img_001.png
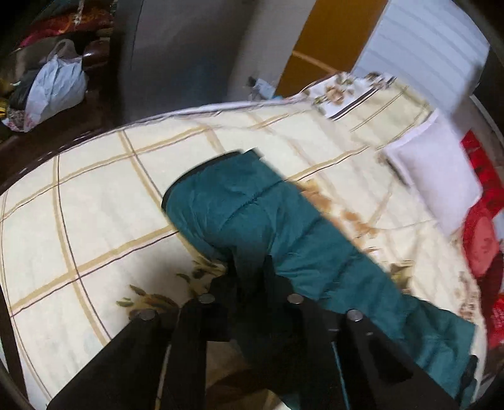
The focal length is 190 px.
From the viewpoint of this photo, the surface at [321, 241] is 14.2 cm away.
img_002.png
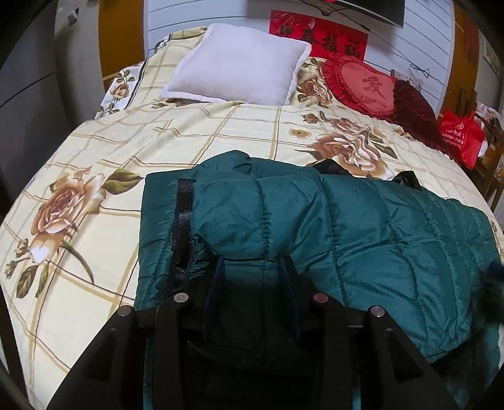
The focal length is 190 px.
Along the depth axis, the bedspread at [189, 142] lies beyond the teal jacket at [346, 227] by 18.2 cm.
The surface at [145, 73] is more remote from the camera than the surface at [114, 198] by 30.1 cm.
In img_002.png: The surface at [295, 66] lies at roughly 50.0 cm from the camera.
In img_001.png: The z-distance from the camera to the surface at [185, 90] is 78.3 cm.
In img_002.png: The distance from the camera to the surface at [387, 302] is 9.2 cm.
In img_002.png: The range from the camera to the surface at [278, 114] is 40.8 cm.
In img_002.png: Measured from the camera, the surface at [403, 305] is 8.8 cm away.
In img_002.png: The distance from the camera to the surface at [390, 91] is 61.8 cm.
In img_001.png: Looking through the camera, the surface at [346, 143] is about 33.8 cm away.
